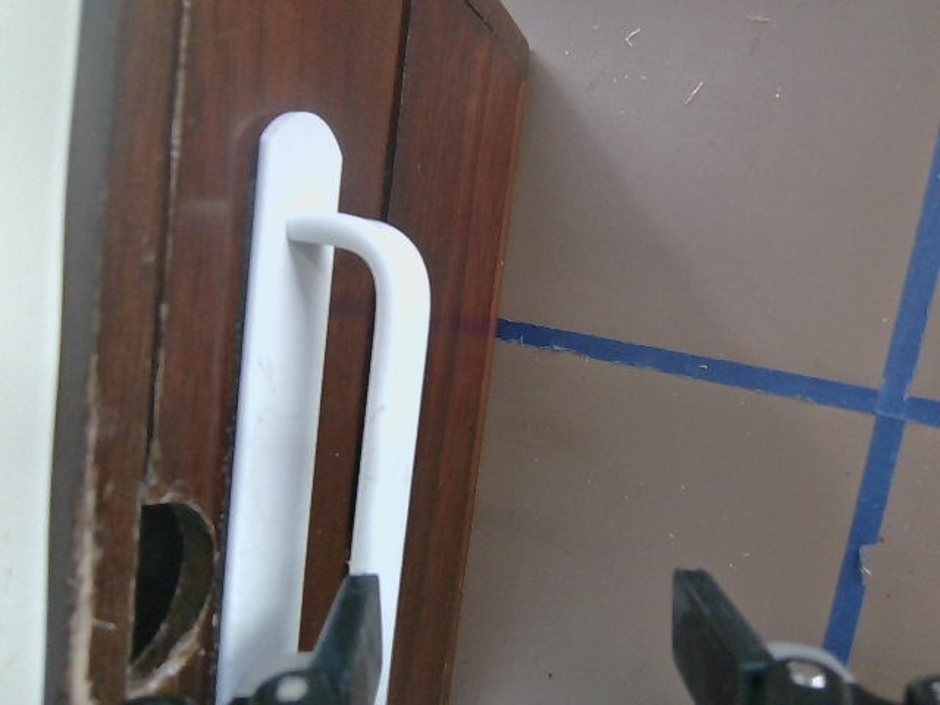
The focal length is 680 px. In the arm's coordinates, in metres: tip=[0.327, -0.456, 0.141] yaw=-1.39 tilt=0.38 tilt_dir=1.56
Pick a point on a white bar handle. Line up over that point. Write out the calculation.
White bar handle: at (298, 223)
Where the gripper would land: (622, 481)
Error right in the picture ~ -0.043 m
Error up in the picture ~ 0.088 m
Picture right, in the arm's axes = (cos(yaw), sin(yaw)) = (cos(-1.39), sin(-1.39)) = (0.180, -0.984)
Picture up, in the arm's axes = (-sin(yaw), cos(yaw)) = (0.984, 0.180)
Move = error right * picture right + error up * picture up = -0.043 * (0.180, -0.984) + 0.088 * (0.984, 0.180) = (0.079, 0.058) m
New position = tip + move = (0.327, -0.456) + (0.079, 0.058) = (0.406, -0.398) m
Distance to move = sqrt(0.079**2 + 0.058**2) = 0.098 m
Lined up before the move (within 0.02 m)? 0.098 >= 0.02, so no
